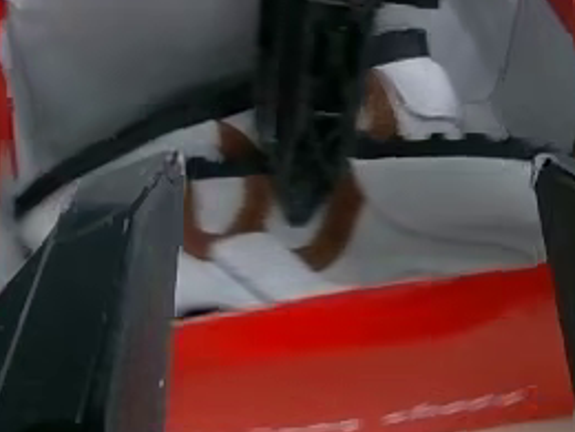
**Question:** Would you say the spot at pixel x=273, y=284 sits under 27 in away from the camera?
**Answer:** Yep.

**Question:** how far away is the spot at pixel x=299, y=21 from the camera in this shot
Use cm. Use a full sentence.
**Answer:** The distance from the camera to the spot at pixel x=299, y=21 is 22.3 cm.

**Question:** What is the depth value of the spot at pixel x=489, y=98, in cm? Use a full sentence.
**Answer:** Seen from the camera, the spot at pixel x=489, y=98 lies at a depth of 34.2 cm.

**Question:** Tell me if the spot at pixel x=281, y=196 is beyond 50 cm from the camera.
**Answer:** Nope.

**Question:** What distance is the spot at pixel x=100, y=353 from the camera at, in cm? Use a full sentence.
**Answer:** In this image, the depth of the spot at pixel x=100, y=353 is roughly 6.5 cm.

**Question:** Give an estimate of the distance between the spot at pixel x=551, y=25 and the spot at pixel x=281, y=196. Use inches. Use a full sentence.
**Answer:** The Euclidean distance from the spot at pixel x=551, y=25 to the spot at pixel x=281, y=196 measures 4.5 in.

